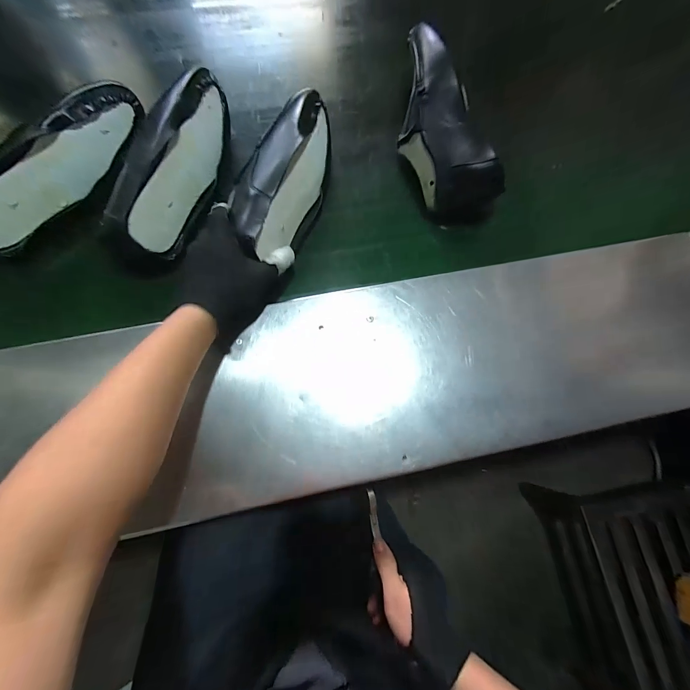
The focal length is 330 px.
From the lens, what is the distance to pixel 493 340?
0.408 m

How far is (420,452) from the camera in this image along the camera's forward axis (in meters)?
0.367

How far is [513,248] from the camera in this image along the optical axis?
126.4cm

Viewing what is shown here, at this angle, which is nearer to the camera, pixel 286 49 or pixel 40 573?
pixel 40 573

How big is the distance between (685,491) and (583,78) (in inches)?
48.62

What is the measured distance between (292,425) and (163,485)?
0.141 m

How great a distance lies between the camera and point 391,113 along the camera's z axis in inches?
20.47

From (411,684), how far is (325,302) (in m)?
0.452

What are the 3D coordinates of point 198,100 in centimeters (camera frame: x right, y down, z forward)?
(-18.5, -31.0, 41.7)

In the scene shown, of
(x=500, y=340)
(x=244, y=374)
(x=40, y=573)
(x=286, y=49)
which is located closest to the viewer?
(x=40, y=573)

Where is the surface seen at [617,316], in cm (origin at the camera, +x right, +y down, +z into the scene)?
(35.6, -3.7, 43.0)

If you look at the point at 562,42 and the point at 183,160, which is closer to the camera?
the point at 183,160

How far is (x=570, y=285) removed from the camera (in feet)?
1.410

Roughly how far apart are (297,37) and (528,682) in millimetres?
1660

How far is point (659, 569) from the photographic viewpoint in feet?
2.514

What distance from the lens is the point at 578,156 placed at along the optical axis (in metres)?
1.083

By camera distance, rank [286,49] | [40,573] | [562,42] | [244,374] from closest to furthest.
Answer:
[40,573], [244,374], [286,49], [562,42]

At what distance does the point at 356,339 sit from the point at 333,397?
7.4 centimetres

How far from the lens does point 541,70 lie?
1.128 m

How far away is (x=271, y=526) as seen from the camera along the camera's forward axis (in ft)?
1.348

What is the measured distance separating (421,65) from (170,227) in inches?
15.93

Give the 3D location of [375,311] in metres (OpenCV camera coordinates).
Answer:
(0.037, -0.041, 0.405)

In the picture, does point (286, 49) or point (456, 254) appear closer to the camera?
point (456, 254)
